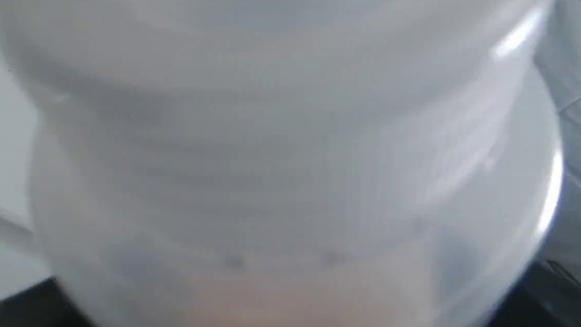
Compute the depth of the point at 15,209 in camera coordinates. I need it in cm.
Somewhere near 32.0cm.

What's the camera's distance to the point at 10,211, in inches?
Looks like 12.5in.

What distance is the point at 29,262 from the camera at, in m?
The camera is 0.312m from the point at 29,262.

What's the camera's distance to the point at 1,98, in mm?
Close to 359mm.

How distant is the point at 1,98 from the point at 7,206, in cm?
About 9.4cm, straight-line.

